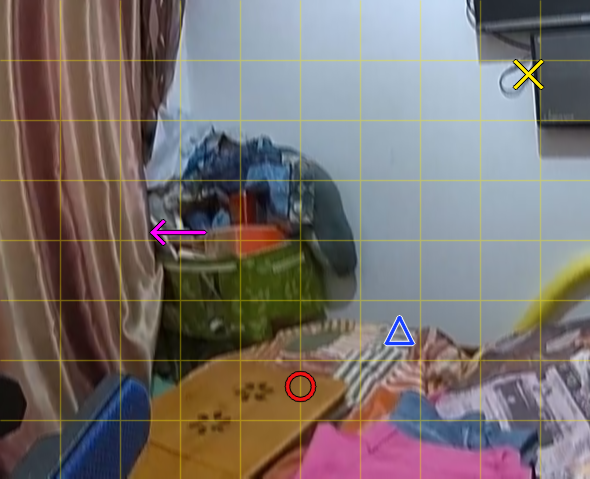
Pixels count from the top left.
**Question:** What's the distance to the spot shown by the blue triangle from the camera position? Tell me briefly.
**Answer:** Maybe 1.29 m.

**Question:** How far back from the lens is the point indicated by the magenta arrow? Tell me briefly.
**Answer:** Close to 1.98 m.

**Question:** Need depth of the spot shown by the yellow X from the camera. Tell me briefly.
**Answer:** Somewhere near 1.50 m.

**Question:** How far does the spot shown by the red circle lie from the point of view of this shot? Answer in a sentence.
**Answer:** The spot shown by the red circle sits about 1.05 m away.

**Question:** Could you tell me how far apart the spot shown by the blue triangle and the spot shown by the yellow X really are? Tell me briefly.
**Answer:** Around 0.90 m, point to point.

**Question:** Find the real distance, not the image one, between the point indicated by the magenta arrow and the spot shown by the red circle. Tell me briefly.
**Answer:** About 1.12 m apart.

